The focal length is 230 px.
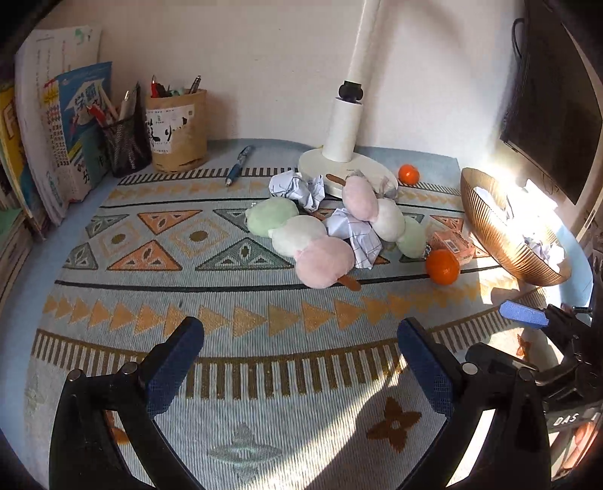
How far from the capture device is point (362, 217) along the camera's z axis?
8.08 inches

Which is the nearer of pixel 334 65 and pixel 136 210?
pixel 136 210

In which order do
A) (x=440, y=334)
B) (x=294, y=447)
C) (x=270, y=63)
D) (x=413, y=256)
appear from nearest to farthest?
(x=294, y=447) < (x=440, y=334) < (x=413, y=256) < (x=270, y=63)

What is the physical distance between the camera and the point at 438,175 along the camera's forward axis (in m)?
0.421

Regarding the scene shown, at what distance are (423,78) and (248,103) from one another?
1.110 feet

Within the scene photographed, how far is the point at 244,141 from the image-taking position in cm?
37.8

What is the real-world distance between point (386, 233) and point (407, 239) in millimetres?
28

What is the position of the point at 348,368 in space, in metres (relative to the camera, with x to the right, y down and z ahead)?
(0.035, 0.083, 0.147)

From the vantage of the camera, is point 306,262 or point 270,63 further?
point 270,63

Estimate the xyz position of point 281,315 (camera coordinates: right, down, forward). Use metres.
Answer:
(-0.013, 0.049, 0.172)

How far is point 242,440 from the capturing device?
104mm

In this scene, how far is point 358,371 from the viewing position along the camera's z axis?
0.479 feet

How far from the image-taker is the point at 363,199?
20.2 cm

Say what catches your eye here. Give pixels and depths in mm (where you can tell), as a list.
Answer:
- dark monitor (554, 106)
- white desk lamp (344, 128): 309 mm
- pen (237, 169): 309 mm

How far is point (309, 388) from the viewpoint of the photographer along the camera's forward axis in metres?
0.134

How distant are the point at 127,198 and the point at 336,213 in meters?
0.281

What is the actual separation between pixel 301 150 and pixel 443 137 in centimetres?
33.1

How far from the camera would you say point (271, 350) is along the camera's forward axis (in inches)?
5.95
